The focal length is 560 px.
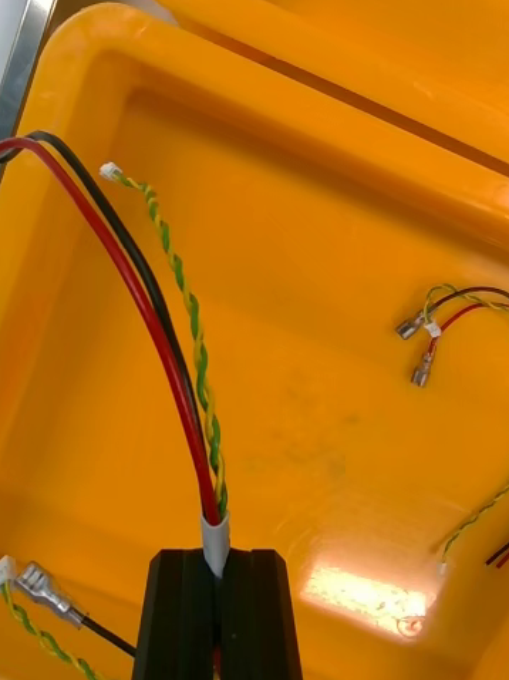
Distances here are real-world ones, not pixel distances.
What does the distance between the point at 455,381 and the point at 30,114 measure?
9.14 inches

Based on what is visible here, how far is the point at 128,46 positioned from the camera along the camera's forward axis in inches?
7.10

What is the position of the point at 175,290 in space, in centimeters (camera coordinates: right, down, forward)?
(-3.9, -2.4, 27.4)

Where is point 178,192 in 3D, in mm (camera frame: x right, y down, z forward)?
(-36, -70, 259)

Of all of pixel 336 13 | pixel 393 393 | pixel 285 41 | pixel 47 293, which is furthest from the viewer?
pixel 393 393

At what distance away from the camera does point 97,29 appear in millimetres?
178

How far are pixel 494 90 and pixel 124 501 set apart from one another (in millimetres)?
276

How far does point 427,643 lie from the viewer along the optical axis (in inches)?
13.54

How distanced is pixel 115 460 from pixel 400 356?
0.158 metres

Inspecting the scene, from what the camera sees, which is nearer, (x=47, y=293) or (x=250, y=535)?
(x=47, y=293)

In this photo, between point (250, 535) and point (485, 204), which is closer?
point (485, 204)

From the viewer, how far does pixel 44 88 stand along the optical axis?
182 millimetres

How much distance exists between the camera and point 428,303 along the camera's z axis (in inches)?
10.90

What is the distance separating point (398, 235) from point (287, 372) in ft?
0.283

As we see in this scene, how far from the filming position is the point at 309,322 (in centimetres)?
28.1

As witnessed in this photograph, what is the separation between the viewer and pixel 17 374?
0.275m

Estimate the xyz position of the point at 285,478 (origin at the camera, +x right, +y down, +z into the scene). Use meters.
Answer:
(0.016, 0.073, 0.307)

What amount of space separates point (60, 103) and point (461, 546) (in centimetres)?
30.0

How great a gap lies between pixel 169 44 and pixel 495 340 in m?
0.208

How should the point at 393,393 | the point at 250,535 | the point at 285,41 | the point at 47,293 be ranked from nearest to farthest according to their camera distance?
the point at 285,41, the point at 47,293, the point at 393,393, the point at 250,535

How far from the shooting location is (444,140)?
0.198 meters

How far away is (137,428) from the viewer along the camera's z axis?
29.7 centimetres

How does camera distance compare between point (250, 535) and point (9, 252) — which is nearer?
point (9, 252)
